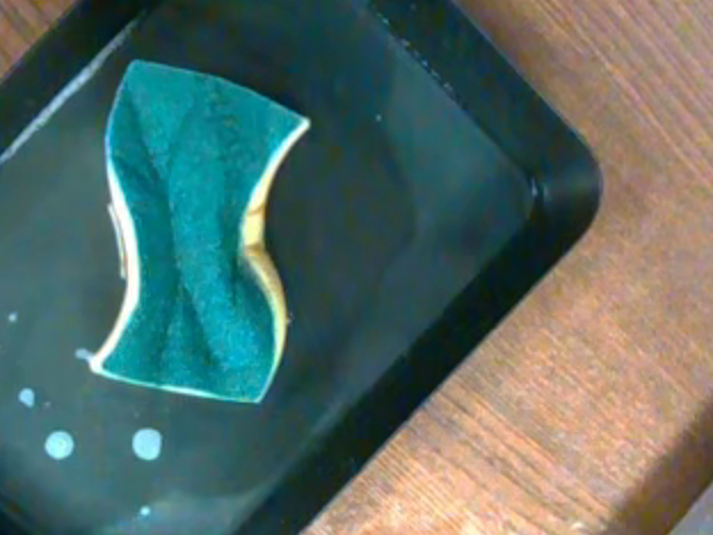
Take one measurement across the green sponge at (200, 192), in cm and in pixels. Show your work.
Actual span ≈ 11.4 cm
Opposite edges: (178, 391), (213, 76)
Apparent span = √((213 − 178)² + (391 − 76)²) = 317 px
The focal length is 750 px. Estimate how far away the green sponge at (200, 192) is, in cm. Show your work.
Distance from the camera = focal length × actual span / apparent span = 750 × 11.4 / 317 = 27.0 cm
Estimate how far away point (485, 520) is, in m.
0.33
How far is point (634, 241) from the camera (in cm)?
32.8
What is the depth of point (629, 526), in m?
0.34
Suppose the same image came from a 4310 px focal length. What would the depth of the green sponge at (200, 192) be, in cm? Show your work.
Distance from the camera = focal length × actual span / apparent span = 4310 × 11.4 / 317 = 155.0 cm
